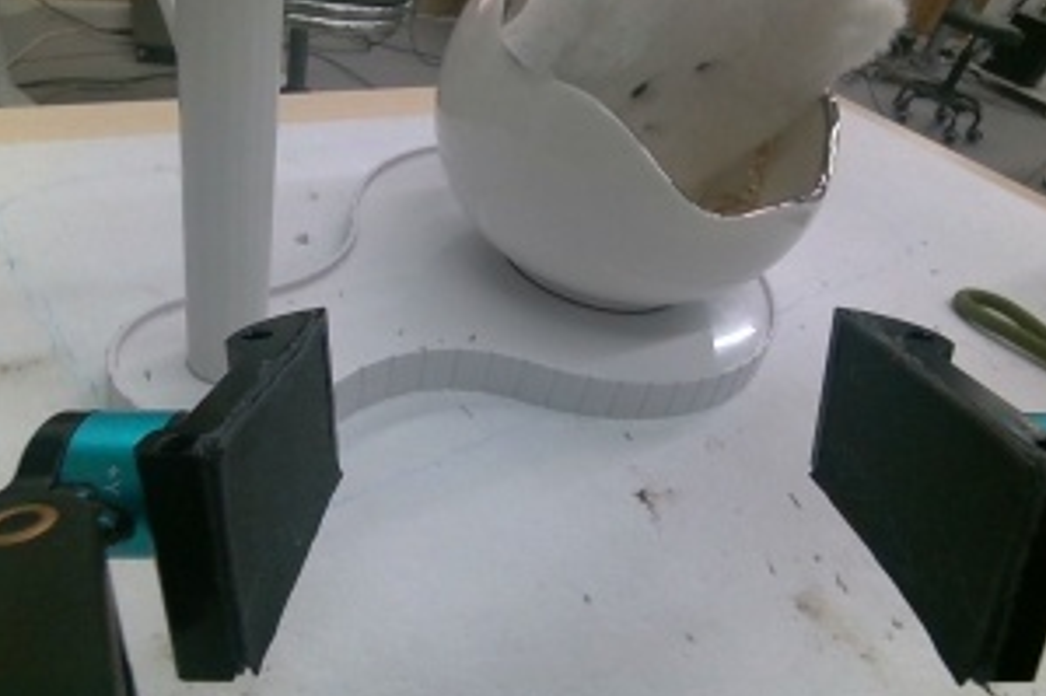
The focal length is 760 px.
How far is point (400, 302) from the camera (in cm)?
24.7
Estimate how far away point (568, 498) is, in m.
0.213
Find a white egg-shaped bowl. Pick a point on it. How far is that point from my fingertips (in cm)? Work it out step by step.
Where the fingertips would meet: at (576, 403), depth ≈ 11.4 cm
White egg-shaped bowl: at (627, 162), depth ≈ 20.7 cm
Ahead = object depth - fingertip depth = 20.7 - 11.4 = 9.3 cm
Right of the fingertips ≈ 2.2 cm
Down from the fingertips ≈ -6.0 cm
Distance = √(ahead² + right² + down²) = √(9.3² + 2.2² + (-6.0)²) = 11.3 cm
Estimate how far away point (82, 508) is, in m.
0.069
